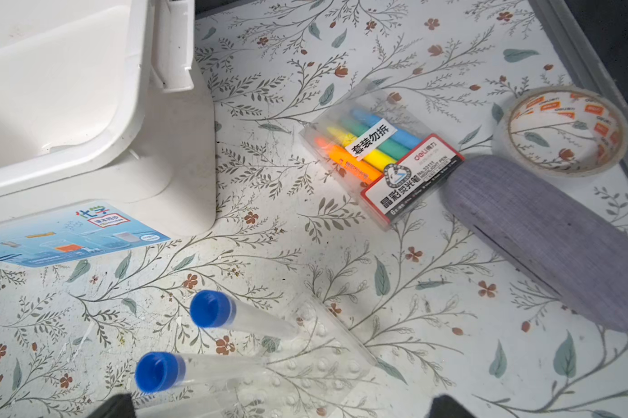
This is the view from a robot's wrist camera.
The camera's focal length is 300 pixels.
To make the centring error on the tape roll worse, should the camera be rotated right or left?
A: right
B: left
B
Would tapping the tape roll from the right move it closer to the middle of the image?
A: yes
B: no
A
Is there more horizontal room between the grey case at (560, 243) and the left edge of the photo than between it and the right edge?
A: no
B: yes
B
